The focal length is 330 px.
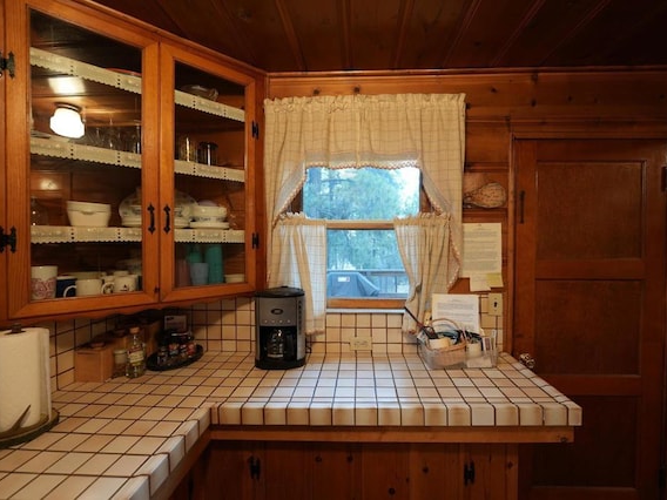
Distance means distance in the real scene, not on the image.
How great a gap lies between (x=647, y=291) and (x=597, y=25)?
3.94 ft

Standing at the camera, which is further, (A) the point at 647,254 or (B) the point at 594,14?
(A) the point at 647,254

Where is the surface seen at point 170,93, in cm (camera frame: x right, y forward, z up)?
(-61, 127, 59)

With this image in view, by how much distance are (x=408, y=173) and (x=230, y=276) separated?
983 millimetres

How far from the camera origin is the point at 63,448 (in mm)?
926

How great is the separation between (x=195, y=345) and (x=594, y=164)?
2.09 meters

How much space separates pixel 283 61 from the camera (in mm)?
1509

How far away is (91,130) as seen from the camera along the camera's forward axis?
1214 mm

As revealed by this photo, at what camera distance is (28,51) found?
1046 millimetres

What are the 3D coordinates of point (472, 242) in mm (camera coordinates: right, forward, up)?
(675, 1558, 36)

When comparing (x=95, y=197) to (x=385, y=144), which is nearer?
(x=95, y=197)

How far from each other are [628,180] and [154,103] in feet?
6.88

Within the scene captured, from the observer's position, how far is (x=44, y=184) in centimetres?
112

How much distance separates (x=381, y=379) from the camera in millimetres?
1320

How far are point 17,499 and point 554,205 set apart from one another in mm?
2069

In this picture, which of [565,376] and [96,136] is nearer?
[96,136]

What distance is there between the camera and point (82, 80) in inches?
46.4

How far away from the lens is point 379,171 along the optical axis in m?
1.65

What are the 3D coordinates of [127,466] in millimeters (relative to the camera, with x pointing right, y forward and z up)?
(-503, 837, -532)

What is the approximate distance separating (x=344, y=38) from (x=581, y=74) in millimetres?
1147

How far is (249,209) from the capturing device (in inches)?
59.3
